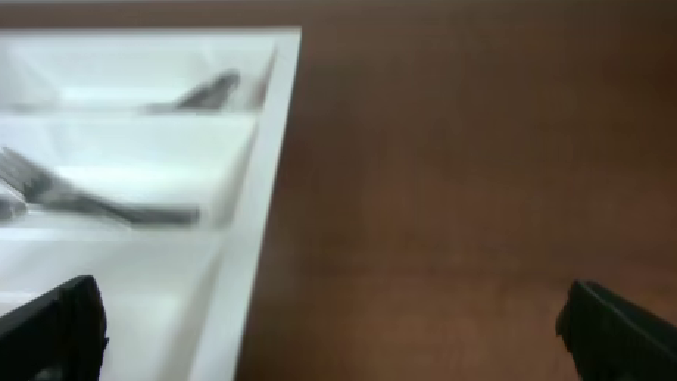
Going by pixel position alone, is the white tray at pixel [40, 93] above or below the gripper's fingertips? above
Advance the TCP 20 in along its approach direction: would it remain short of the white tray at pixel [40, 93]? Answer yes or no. no
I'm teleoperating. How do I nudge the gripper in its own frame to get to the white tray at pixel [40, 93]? left by 26.8 cm, down by 7.9 cm, forward by 33.1 cm
